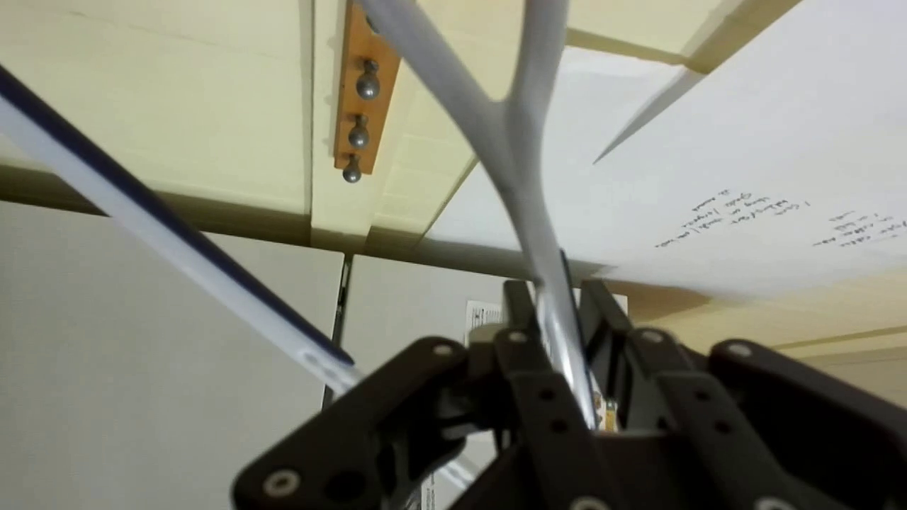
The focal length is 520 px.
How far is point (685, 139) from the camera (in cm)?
51.1
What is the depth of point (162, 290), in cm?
72.0
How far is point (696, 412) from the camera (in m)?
0.09
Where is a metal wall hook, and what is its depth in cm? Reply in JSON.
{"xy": [366, 83], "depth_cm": 38.7}
